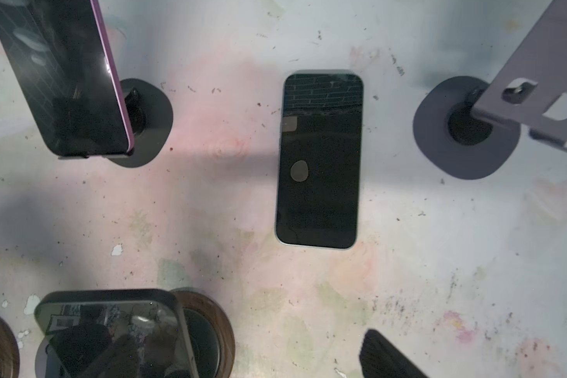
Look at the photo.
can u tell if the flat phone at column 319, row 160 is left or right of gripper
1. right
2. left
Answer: 1.
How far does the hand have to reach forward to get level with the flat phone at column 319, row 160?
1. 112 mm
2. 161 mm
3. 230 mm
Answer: 2.
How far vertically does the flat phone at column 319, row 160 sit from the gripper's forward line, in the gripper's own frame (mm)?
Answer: Up: 8 mm.
